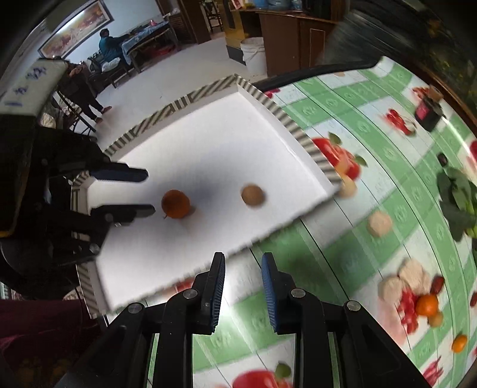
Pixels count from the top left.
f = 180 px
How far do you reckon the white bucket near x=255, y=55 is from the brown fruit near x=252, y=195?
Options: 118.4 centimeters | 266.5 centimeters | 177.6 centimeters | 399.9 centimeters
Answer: 177.6 centimeters
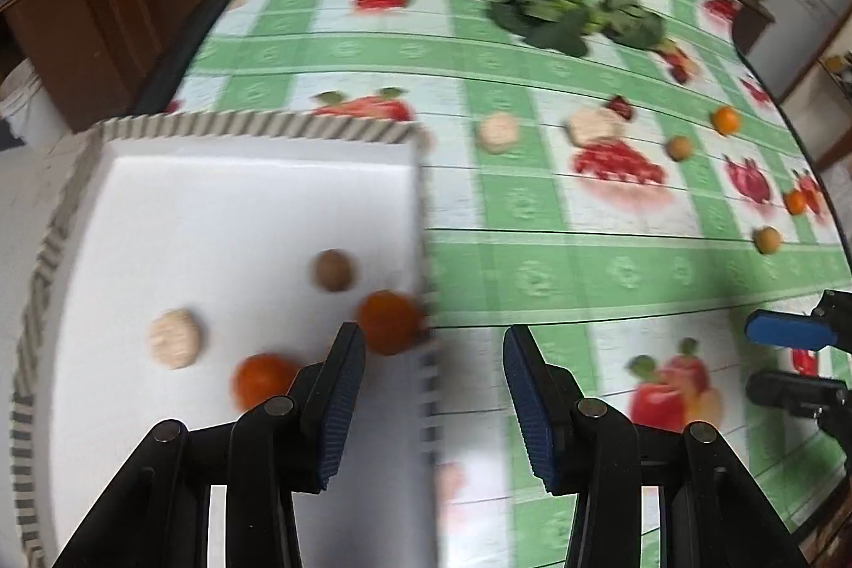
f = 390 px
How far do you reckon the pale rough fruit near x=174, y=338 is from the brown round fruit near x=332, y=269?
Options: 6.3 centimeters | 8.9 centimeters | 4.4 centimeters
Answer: 8.9 centimeters
